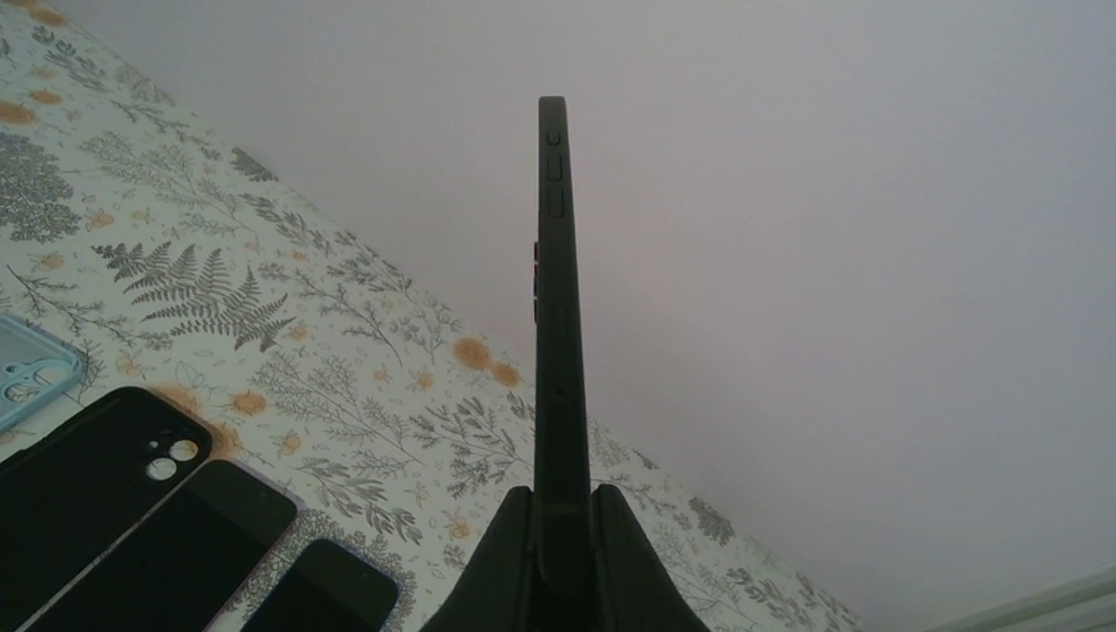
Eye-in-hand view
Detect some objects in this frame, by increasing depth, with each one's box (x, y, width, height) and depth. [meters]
- black phone case: [0, 387, 212, 245]; 0.330 m
- light blue phone case: [0, 313, 82, 119]; 0.369 m

